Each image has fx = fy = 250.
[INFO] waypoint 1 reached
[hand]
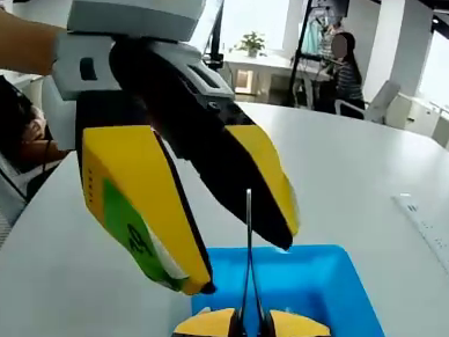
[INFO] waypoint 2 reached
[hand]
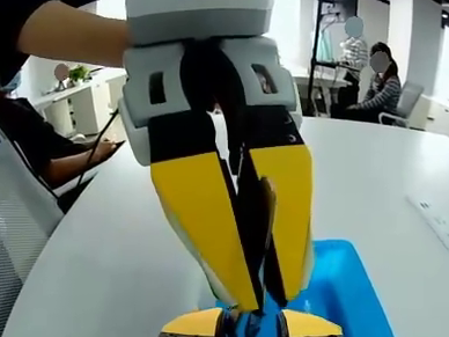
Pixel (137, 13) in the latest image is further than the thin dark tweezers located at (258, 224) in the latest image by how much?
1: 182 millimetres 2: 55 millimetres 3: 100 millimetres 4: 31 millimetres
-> 4: 31 millimetres
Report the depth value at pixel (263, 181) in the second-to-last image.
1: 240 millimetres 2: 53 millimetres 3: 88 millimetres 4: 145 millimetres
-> 3: 88 millimetres
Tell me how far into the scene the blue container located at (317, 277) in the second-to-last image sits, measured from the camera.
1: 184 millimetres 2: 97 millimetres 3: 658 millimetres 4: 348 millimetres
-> 1: 184 millimetres
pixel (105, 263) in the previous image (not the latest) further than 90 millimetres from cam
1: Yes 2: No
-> 1: Yes
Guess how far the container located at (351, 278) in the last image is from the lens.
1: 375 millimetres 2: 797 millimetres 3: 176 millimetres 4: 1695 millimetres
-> 3: 176 millimetres
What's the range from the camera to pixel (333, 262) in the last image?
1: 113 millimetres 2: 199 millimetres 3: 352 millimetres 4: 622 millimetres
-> 2: 199 millimetres
